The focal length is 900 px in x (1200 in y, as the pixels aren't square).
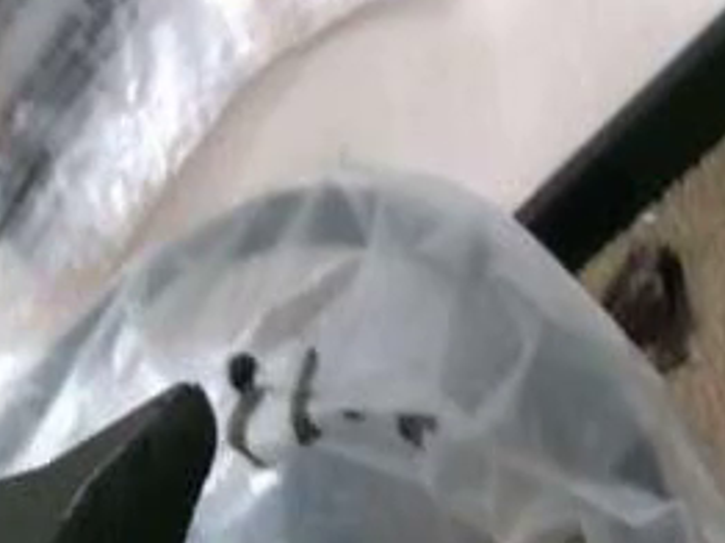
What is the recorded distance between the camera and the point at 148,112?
406 mm

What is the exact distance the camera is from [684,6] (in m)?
0.427

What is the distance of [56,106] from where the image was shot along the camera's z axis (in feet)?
1.291

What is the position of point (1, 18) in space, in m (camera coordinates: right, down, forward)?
(-0.135, -0.070, 0.372)

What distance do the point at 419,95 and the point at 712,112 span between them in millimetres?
150

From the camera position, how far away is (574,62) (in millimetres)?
433

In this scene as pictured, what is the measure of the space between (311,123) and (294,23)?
0.054 m

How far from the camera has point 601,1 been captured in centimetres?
42.0

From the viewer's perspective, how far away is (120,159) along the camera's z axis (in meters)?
0.411

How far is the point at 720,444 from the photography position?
0.393m

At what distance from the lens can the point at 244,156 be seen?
431mm

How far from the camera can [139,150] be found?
0.412 metres

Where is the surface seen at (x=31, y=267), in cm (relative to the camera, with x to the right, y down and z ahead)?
(-14.2, 0.0, 41.6)

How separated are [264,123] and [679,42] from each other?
20.1 cm

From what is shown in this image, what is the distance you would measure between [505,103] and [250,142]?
120 millimetres

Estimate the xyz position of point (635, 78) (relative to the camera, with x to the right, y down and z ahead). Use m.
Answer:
(0.135, -0.071, 0.442)

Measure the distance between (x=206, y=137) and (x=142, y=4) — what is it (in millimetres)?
52
